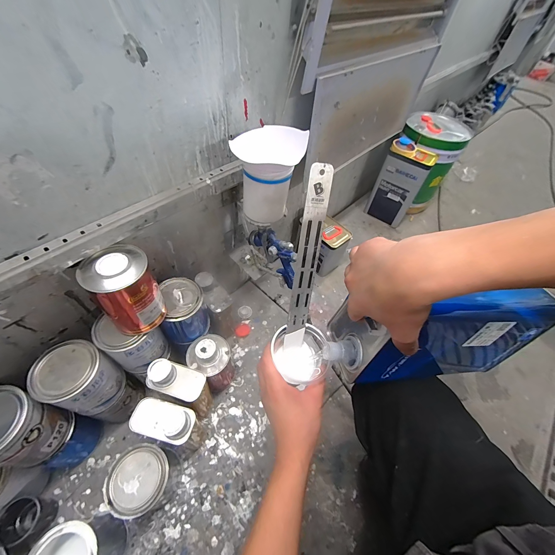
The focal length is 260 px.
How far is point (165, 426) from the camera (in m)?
0.516
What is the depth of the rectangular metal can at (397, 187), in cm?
110.2
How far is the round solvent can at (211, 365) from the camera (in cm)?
65.6
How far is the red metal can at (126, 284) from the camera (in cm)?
46.9
